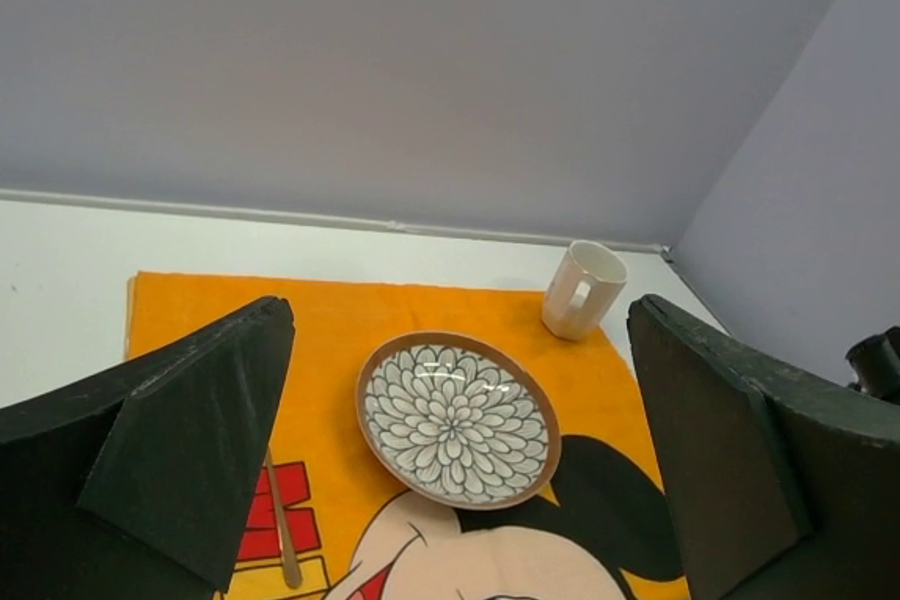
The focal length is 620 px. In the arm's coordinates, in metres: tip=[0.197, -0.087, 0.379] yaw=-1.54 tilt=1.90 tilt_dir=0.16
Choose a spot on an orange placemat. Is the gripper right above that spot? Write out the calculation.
Orange placemat: at (343, 498)
Spot straight below the gripper: below the picture
Error right in the picture ≈ 0.017 m
Error up in the picture ≈ 0.201 m
Picture right, in the arm's axes = (cos(yaw), sin(yaw)) = (cos(-1.54), sin(-1.54)) = (0.031, -1.000)
Picture up, in the arm's axes = (-sin(yaw), cos(yaw)) = (1.000, 0.031)
Move = error right × picture right + error up × picture up = 0.017 × (0.031, -1.000) + 0.201 × (1.000, 0.031) = (0.202, -0.011) m
New position = tip + move = (0.197, -0.087) + (0.202, -0.011) = (0.399, -0.098) m
Length of the move = √(0.202² + (-0.011)²) = 0.202 m
Lined up (within 0.02 m)? 0.202 ≥ 0.02, so no
